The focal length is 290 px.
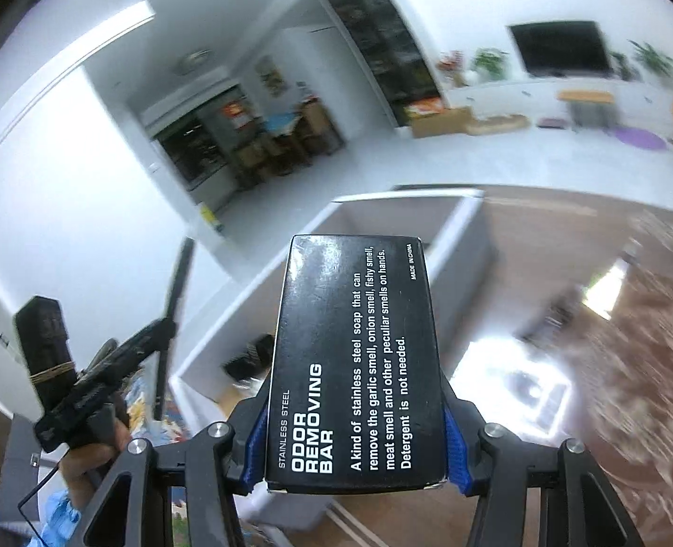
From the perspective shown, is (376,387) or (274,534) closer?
(376,387)

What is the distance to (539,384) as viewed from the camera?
22.5 centimetres

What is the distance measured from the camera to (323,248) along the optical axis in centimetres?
12.5

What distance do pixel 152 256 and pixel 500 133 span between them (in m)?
3.054

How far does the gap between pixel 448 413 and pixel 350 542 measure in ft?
0.816

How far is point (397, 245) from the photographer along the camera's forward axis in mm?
124

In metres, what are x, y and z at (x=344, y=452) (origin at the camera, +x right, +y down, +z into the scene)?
(0.002, 0.053, 0.075)

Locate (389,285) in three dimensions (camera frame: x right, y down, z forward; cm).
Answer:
(2.1, 0.4, 11.3)

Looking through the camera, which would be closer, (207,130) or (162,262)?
(162,262)

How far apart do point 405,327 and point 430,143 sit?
301.3 cm

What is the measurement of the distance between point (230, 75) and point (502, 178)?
4508 mm

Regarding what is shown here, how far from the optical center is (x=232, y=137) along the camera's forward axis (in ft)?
14.034

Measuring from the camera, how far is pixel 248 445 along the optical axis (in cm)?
7.1

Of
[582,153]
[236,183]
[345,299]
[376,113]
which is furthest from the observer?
[236,183]

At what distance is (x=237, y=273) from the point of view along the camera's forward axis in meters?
2.438

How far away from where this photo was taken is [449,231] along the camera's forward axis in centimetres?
32.1

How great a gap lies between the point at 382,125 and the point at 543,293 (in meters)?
4.201

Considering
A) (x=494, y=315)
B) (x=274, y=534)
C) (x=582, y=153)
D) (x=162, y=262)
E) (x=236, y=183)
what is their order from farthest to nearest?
(x=236, y=183), (x=162, y=262), (x=582, y=153), (x=494, y=315), (x=274, y=534)

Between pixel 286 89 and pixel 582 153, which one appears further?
pixel 286 89

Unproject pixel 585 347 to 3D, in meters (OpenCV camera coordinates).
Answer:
(0.263, 0.072, 0.216)

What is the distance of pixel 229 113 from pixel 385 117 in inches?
100.00

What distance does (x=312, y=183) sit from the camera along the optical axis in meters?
3.406

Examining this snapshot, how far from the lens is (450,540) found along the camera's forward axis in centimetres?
15.8
